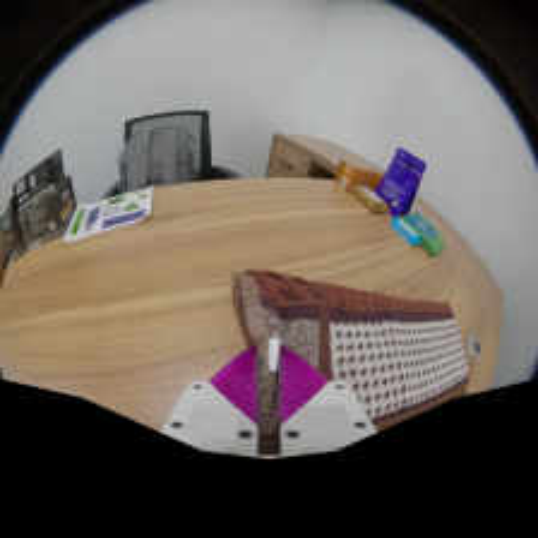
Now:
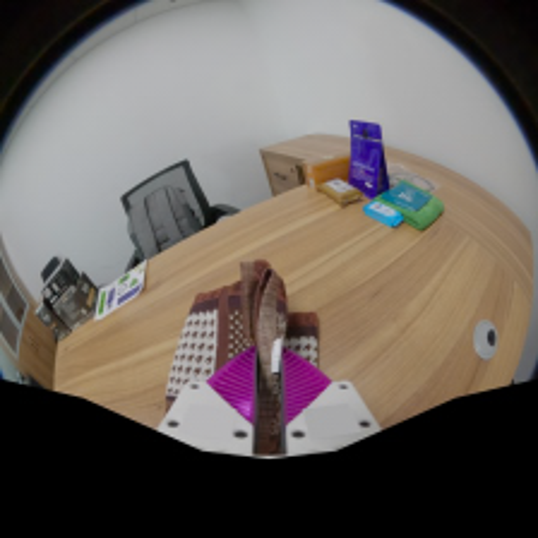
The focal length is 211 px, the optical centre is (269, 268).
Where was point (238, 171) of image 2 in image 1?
[239, 145]
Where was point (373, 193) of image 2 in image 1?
[396, 212]
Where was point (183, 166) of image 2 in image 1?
[202, 116]
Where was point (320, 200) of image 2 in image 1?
[348, 199]
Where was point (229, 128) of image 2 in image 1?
[250, 102]
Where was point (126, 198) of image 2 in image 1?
[130, 124]
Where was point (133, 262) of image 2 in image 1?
[113, 191]
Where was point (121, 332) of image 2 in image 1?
[106, 264]
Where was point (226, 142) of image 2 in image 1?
[242, 114]
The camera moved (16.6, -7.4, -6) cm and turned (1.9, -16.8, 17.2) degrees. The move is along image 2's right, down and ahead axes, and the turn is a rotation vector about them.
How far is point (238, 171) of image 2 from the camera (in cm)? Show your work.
In image 1: (239, 145)
Lens distortion: too large to triangulate
Depth by eye ≈ 149.6 cm
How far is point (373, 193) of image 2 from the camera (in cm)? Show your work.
In image 1: (396, 212)
Lens distortion: too large to triangulate
Depth by eye ≈ 43.9 cm
